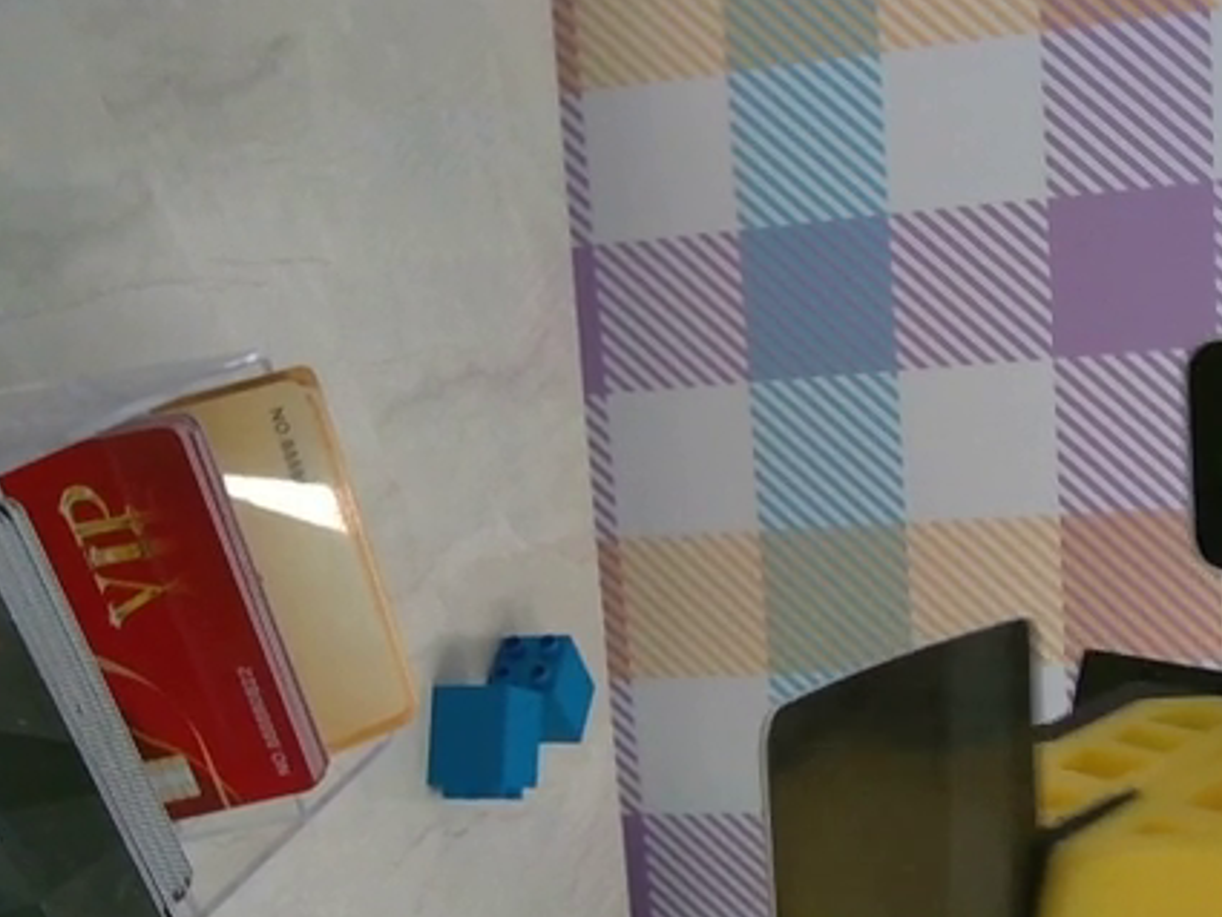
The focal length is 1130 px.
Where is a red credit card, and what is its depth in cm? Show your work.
Location: (171, 607)
Edges: (87, 441), (268, 797)
Apparent size = sqrt((268 - 87)^2 + (797 - 441)^2) = 399 px
True size ≈ 8.3 cm
Depth = focal length * true size / apparent size = 1130 * 8.3 / 399 = 23.5 cm
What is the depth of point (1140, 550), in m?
0.646
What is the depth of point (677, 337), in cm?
67.5
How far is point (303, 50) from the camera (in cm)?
36.8
